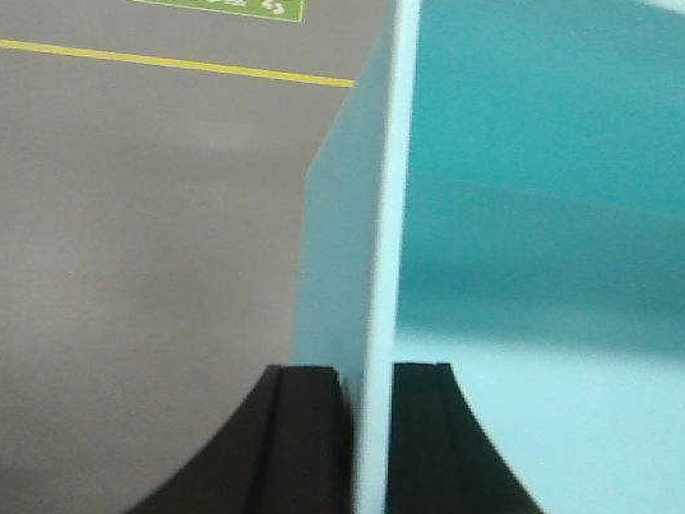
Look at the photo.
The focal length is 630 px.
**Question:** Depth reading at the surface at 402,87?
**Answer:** 0.117 metres

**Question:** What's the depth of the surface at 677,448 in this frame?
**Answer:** 0.229 metres

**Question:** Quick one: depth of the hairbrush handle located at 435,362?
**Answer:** can't see any hairbrush handle

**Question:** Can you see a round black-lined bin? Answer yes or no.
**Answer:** no

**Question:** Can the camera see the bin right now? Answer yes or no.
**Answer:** yes

